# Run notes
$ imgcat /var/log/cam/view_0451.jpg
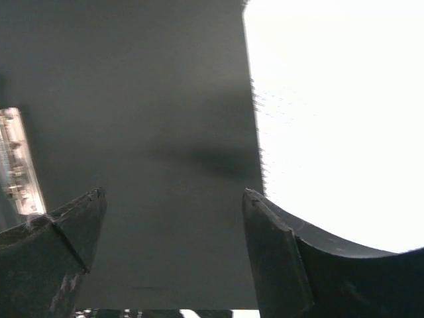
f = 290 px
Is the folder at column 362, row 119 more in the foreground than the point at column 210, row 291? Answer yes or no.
Yes
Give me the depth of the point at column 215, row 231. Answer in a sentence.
From the lens, the point at column 215, row 231 is about 0.240 m away.
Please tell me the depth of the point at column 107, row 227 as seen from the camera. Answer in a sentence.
The estimated depth of the point at column 107, row 227 from the camera is 0.250 m.
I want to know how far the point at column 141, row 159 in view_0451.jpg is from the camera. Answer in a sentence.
From the lens, the point at column 141, row 159 in view_0451.jpg is about 0.232 m away.
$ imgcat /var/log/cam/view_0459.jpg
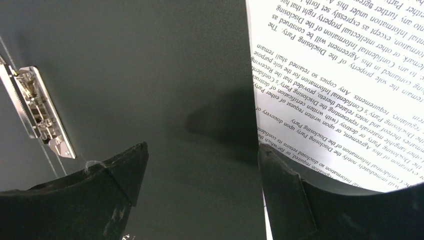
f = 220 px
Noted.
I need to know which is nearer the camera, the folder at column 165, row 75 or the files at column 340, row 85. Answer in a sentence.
From the camera's viewpoint, the closer of the folder at column 165, row 75 and the files at column 340, row 85 is the files.
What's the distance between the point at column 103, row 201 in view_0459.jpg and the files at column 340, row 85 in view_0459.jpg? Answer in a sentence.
The estimated distance from the files at column 340, row 85 in view_0459.jpg to the point at column 103, row 201 in view_0459.jpg is 0.130 m.
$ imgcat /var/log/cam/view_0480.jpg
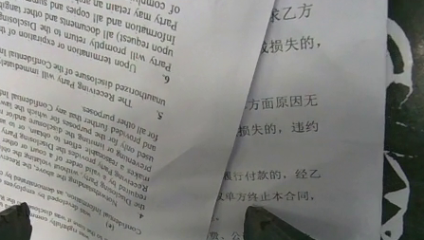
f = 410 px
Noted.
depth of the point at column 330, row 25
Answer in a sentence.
The range from the camera to the point at column 330, row 25 is 0.123 m.
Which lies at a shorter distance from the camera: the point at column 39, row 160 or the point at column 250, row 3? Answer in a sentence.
Of the point at column 39, row 160 and the point at column 250, row 3, the camera is closer to the point at column 250, row 3.
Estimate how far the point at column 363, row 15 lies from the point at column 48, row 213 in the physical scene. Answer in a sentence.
The vector from the point at column 48, row 213 to the point at column 363, row 15 has a length of 0.142 m.
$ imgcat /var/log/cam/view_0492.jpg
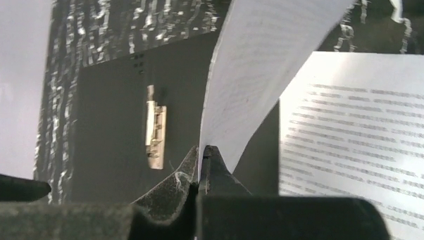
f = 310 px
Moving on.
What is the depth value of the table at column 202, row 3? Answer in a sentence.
The camera is separated from the table at column 202, row 3 by 0.460 m.
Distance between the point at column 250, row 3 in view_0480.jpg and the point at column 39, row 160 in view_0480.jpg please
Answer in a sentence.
distance from the point at column 250, row 3 in view_0480.jpg to the point at column 39, row 160 in view_0480.jpg is roughly 0.103 m
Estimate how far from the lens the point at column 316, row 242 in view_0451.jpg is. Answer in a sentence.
The camera sees the point at column 316, row 242 in view_0451.jpg at a depth of 0.078 m.
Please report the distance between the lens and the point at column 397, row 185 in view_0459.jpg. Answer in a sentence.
The point at column 397, row 185 in view_0459.jpg appears at a camera distance of 0.129 m.
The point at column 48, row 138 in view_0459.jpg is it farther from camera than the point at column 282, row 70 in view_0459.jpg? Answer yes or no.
Yes
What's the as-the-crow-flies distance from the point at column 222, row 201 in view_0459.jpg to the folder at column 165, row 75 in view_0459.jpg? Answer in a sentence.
Measured point to point, the point at column 222, row 201 in view_0459.jpg and the folder at column 165, row 75 in view_0459.jpg are 0.113 m apart.
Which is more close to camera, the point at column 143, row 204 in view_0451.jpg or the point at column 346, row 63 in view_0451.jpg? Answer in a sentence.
Of the point at column 143, row 204 in view_0451.jpg and the point at column 346, row 63 in view_0451.jpg, the lower depth value goes to the point at column 346, row 63 in view_0451.jpg.
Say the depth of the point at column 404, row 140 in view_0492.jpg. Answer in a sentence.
Relative to the camera, the point at column 404, row 140 in view_0492.jpg sits at a depth of 0.275 m.
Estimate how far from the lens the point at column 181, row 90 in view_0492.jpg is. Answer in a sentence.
In camera coordinates, the point at column 181, row 90 in view_0492.jpg has a depth of 0.467 m.
